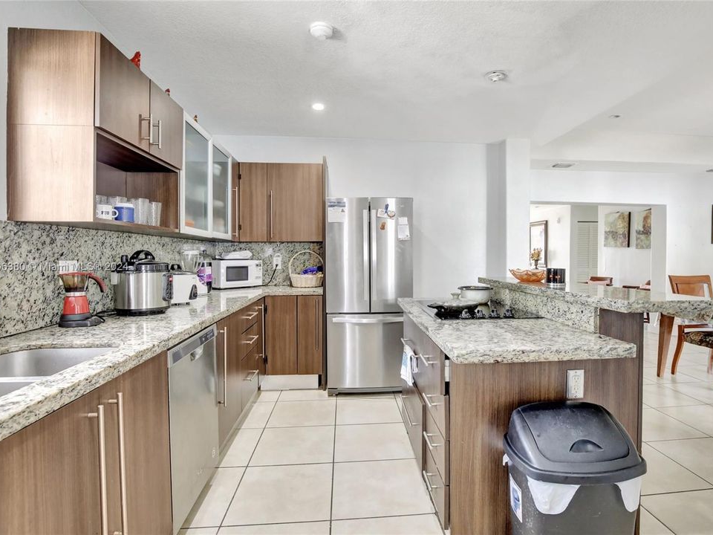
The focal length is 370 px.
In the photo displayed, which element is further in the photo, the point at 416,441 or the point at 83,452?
the point at 416,441

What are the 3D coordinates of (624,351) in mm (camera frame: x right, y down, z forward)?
(974, 303, 1319)

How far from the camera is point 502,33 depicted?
209 centimetres

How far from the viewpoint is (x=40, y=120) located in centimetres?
155

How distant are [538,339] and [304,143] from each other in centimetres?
330

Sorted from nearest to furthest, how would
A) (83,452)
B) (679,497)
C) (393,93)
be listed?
(83,452)
(679,497)
(393,93)

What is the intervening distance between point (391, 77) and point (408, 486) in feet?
8.46

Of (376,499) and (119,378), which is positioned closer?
(119,378)

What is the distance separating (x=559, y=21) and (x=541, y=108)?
125 centimetres

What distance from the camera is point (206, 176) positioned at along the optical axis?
9.81 ft

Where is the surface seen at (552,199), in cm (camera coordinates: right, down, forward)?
(270, -93, 504)

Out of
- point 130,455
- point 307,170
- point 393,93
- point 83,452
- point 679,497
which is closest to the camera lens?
point 83,452

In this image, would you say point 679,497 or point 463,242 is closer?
point 679,497

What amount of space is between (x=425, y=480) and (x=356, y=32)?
97.4 inches

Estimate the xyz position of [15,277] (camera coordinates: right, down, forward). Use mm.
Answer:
(-1399, 41, 1589)

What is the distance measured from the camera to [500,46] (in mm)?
2205

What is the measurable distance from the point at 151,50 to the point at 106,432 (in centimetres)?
225

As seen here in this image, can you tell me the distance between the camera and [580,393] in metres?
1.38

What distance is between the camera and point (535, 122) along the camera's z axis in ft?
11.2

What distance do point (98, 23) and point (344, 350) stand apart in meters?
2.72

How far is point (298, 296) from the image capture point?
3.42 meters

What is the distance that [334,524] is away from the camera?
67.4 inches

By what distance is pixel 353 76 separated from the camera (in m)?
2.62
